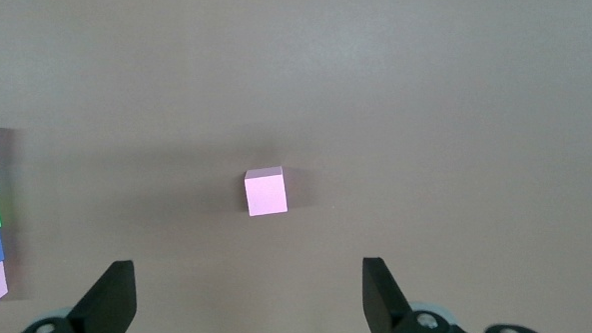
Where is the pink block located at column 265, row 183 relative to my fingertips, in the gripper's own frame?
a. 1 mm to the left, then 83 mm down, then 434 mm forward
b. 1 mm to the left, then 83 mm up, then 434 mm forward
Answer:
a
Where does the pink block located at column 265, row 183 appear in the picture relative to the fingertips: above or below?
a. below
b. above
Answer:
b
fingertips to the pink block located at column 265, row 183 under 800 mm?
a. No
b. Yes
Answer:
b
